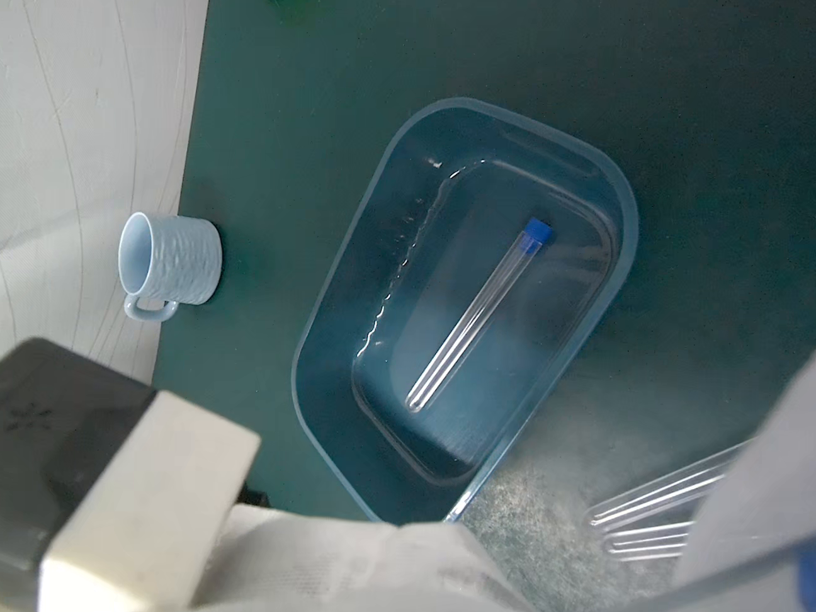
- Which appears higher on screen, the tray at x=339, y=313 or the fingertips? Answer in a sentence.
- In the camera image, the tray at x=339, y=313 appears higher than the fingertips.
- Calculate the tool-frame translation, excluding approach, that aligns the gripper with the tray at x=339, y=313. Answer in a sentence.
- To line the gripper up with the tray at x=339, y=313 in its own frame, it should move 0.9 cm to the left and 6.1 cm down.
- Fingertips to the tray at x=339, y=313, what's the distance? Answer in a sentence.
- The fingertips are 24.8 cm from the tray at x=339, y=313.
